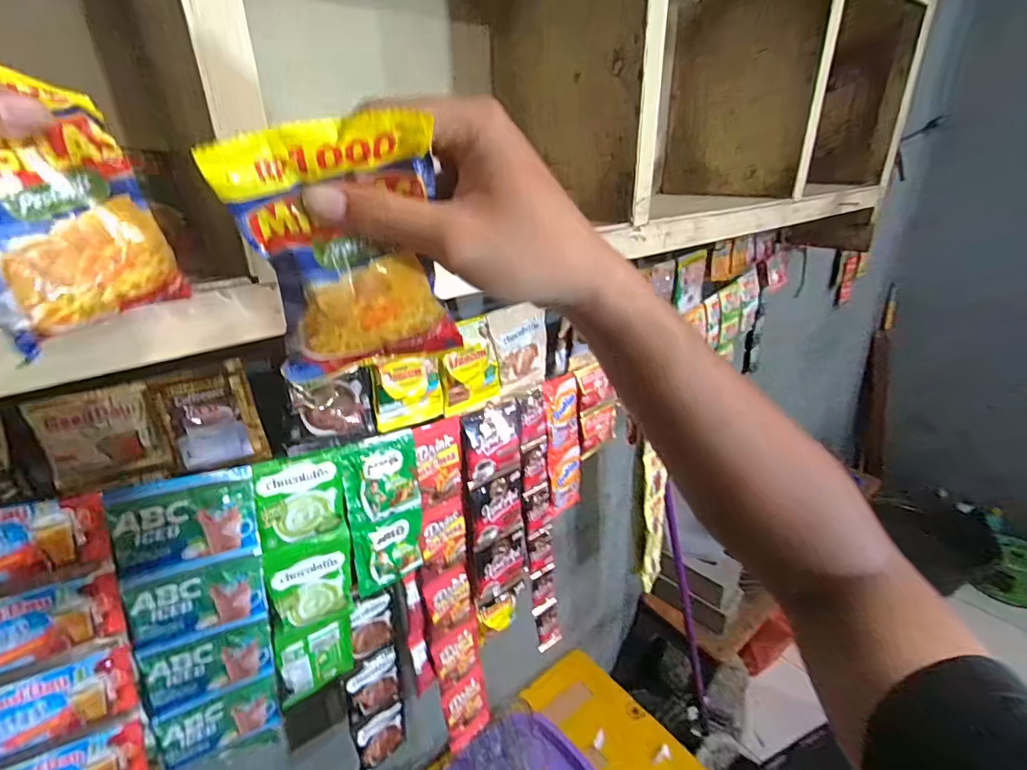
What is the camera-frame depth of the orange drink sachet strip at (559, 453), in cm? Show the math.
Edge pixels: (558, 377), (566, 510)
True span across the line of sight ≈ 21.5 cm
Span in pixels = sqrt((566 - 558)^2 + (510 - 377)^2) = 133 px
Focal length ≈ 480 px
Distance = focal length * true span / span in pixels = 480 * 21.5 / 133 = 77.6 cm
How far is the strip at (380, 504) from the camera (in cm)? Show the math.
Edge pixels: (374, 437), (395, 582)
True span across the line of sight ≈ 18.2 cm
Span in pixels = sqrt((395 - 374)^2 + (582 - 437)^2) = 147 px
Distance = focal length * true span / span in pixels = 480 * 18.2 / 147 = 59.4 cm
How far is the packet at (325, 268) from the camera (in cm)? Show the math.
Edge pixels: (282, 124), (342, 370)
True span across the line of sight ≈ 11.7 cm
Span in pixels = sqrt((342 - 282)^2 + (370 - 124)^2) = 253 px
Distance = focal length * true span / span in pixels = 480 * 11.7 / 253 = 22.2 cm
